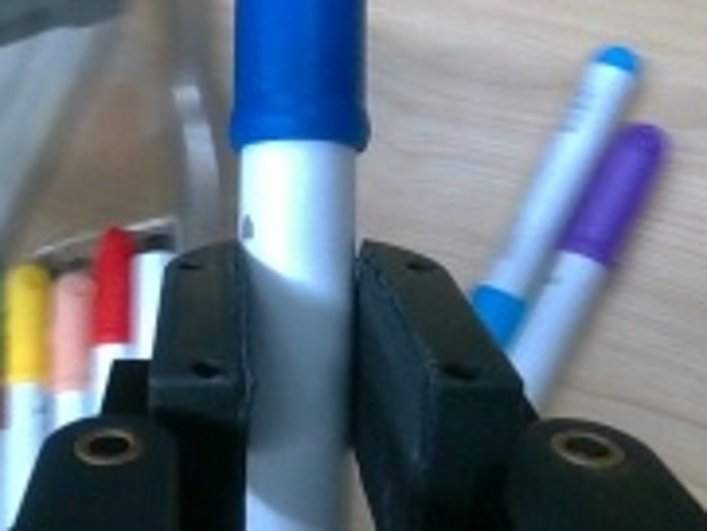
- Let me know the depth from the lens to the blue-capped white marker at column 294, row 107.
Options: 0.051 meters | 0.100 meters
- 0.100 meters
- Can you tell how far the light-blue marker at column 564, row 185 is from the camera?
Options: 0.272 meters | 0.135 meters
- 0.272 meters
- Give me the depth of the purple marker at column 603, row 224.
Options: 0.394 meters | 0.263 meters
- 0.263 meters
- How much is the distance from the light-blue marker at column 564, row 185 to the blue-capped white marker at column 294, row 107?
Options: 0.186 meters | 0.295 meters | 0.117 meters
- 0.186 meters
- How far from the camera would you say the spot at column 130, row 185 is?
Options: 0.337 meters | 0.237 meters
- 0.337 meters
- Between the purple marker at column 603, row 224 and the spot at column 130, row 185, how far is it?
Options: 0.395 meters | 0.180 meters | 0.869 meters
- 0.180 meters
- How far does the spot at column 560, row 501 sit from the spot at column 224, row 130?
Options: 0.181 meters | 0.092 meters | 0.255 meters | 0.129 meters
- 0.129 meters
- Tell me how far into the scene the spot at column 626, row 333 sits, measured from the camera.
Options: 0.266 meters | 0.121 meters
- 0.266 meters
